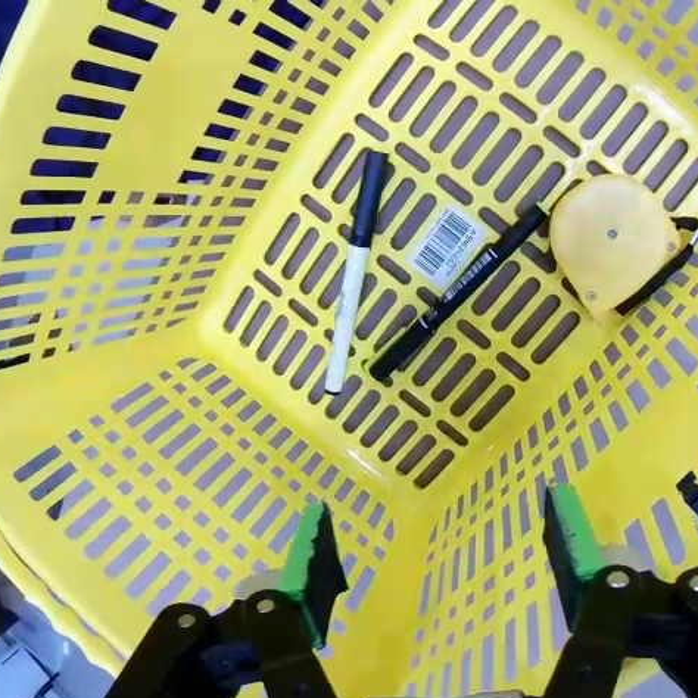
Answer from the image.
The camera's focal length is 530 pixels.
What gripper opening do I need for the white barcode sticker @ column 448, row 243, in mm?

roughly 26 millimetres

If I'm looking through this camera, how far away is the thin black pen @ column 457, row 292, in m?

Looks like 0.27 metres.

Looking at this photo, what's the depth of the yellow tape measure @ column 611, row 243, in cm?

About 23 centimetres from the camera.

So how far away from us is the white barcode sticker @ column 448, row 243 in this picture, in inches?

About 11 inches from the camera.

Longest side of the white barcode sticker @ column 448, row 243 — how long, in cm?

Estimated 4 centimetres.

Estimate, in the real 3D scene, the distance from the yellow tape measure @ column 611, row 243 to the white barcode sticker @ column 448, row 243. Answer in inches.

~3 inches

